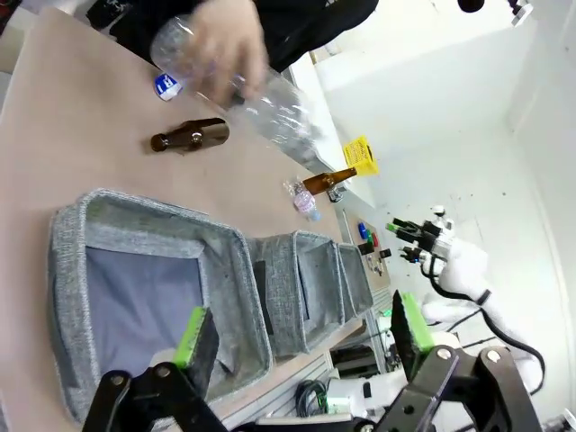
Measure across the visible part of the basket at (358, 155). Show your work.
Physical span ~ 29.8 cm
Opposite edges: (352, 141), (367, 175)
Span in the image = sqrt((367 - 352)**2 + (175 - 141)**2) = 37 px
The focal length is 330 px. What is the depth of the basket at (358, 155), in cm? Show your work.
Distance = focal length * physical span / span in the image = 330 * 29.8 / 37 = 265.8 cm
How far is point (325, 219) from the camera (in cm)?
115.7
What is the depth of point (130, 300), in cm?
35.3
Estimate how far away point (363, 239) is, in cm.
237.6
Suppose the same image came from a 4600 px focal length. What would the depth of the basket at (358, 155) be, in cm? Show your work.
Distance = focal length * physical span / span in the image = 4600 * 29.8 / 37 = 3704.9 cm
